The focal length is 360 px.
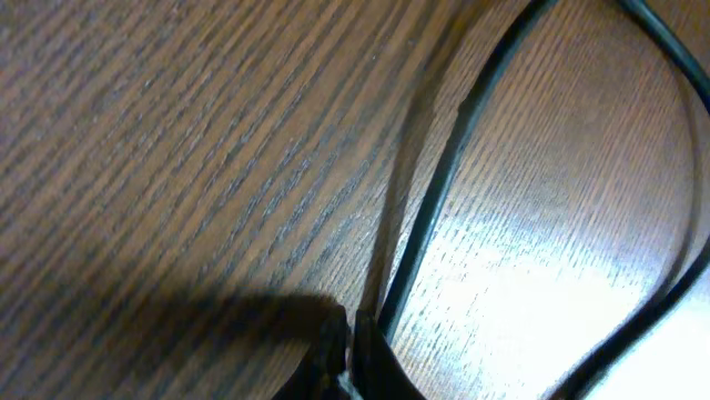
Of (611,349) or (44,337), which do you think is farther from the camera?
(611,349)

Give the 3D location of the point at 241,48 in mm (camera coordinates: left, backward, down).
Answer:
(29, -93, -39)

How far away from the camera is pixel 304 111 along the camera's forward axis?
0.099 metres

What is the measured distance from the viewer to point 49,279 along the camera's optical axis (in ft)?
0.255

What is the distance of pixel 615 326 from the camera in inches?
5.43

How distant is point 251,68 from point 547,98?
102mm

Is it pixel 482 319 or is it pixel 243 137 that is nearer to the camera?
pixel 243 137

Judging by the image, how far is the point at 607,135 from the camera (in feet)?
0.456

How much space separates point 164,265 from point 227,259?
1.4 centimetres

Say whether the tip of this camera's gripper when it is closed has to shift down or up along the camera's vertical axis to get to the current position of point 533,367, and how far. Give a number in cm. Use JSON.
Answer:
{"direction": "down", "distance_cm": 2.3}

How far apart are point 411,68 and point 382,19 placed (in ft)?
0.055

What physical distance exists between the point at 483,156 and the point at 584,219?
0.167 feet

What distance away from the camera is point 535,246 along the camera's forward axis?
124 mm

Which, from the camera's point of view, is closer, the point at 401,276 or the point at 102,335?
the point at 102,335

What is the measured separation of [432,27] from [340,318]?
9.1 centimetres

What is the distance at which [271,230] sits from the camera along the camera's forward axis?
95 mm

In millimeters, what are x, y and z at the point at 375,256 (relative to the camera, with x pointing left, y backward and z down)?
(-7, -105, 17)

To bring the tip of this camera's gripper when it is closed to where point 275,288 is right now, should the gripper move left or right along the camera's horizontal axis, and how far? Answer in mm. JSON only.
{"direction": "left", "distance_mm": 20}

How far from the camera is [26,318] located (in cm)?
7.6

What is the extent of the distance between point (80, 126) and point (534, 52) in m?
0.139

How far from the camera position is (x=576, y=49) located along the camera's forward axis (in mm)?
134

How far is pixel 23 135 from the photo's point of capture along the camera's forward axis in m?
0.077

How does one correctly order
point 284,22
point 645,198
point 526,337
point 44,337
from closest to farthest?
1. point 44,337
2. point 284,22
3. point 526,337
4. point 645,198

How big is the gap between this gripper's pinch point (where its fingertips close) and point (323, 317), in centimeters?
0.9

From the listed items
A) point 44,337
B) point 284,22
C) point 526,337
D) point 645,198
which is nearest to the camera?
point 44,337

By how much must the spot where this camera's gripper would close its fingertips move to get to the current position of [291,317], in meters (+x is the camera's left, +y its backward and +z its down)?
(0.016, -0.001, -0.003)

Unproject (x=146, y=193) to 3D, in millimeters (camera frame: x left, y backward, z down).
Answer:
(49, -85, -1)
